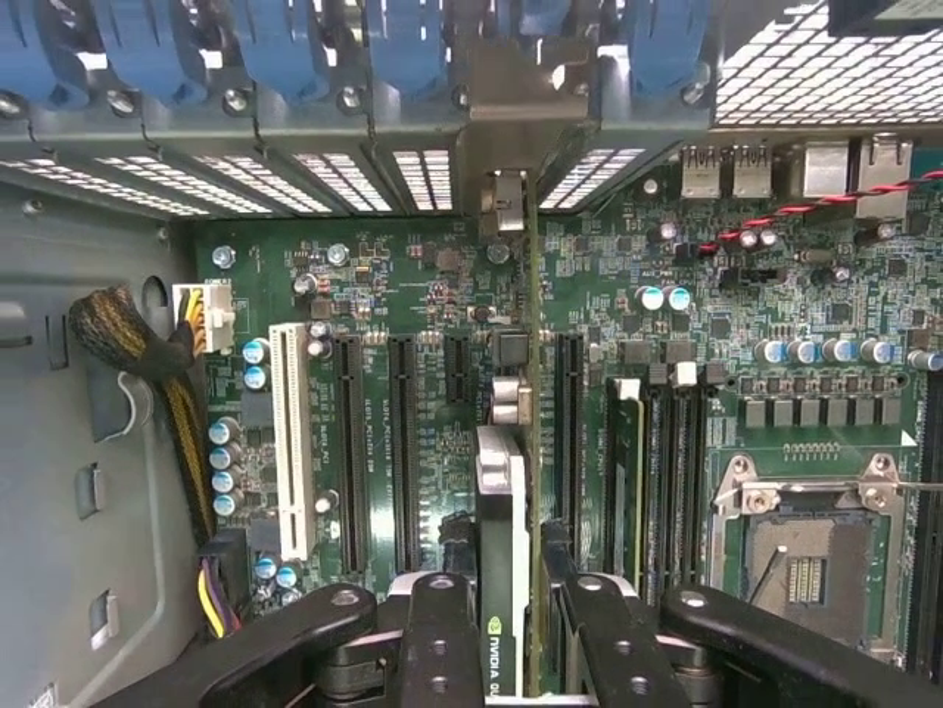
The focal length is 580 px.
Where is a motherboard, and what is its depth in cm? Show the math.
Location: (734, 394)
Edge pixels: (206, 370), (923, 427)
Apparent size = sqrt((923 - 206)**2 + (427 - 370)**2) = 719 px
Physical size ~ 27.5 cm
Distance from the camera = focal length * physical size / apparent size = 580 * 27.5 / 719 = 22.2 cm
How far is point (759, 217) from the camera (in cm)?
20.7
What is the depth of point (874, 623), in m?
0.230
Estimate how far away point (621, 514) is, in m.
0.220
